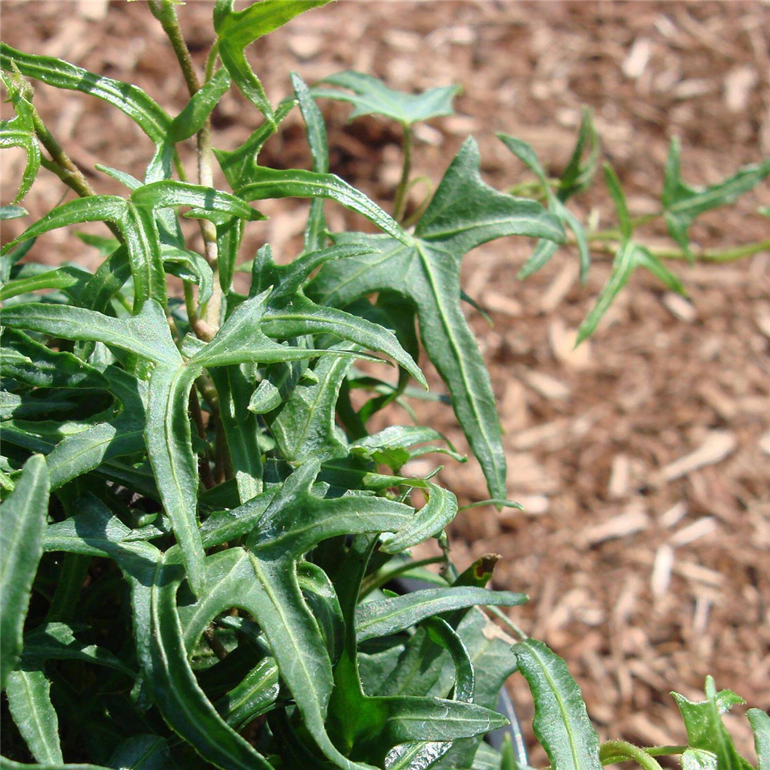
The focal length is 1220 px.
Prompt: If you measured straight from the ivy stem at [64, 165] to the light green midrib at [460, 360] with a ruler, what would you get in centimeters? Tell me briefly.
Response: approx 8.8 centimeters

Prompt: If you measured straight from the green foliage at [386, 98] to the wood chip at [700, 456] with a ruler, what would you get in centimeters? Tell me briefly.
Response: approx 24.0 centimeters

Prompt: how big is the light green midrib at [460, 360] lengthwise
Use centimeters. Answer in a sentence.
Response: I make the light green midrib at [460, 360] about 5.3 centimeters.

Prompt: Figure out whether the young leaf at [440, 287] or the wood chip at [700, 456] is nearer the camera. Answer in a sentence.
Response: It looks like the young leaf is nearer.

